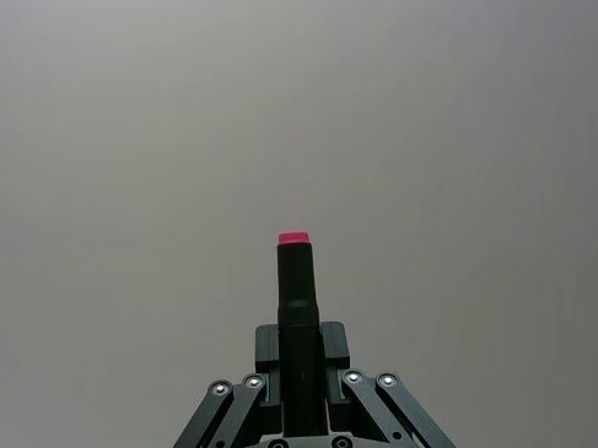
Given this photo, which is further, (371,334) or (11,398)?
(11,398)

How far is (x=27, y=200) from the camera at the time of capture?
0.51 m

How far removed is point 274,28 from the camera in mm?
373

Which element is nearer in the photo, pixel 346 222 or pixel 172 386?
pixel 346 222

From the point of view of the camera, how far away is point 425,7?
0.33m

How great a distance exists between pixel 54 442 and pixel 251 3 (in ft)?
1.66

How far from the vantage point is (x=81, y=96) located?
1.515ft

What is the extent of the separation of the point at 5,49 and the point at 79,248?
230 millimetres

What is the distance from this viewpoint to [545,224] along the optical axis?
329mm

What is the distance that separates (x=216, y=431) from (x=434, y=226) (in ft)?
0.88

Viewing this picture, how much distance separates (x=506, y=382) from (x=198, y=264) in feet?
0.87

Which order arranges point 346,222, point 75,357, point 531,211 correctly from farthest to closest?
1. point 75,357
2. point 346,222
3. point 531,211

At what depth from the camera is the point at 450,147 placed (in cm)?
34.2

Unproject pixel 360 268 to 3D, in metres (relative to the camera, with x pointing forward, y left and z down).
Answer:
(0.381, -0.048, 0.034)

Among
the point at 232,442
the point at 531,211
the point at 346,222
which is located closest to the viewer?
the point at 232,442

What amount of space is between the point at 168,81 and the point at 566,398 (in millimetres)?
396

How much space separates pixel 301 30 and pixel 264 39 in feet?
0.10

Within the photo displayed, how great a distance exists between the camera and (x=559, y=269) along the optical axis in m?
0.33

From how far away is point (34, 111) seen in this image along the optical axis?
0.49m

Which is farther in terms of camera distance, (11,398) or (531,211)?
(11,398)

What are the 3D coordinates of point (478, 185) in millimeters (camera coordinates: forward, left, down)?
(340, -125, -27)

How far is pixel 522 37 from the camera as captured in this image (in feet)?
1.03

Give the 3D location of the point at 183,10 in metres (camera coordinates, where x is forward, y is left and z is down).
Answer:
(0.403, 0.099, -0.184)
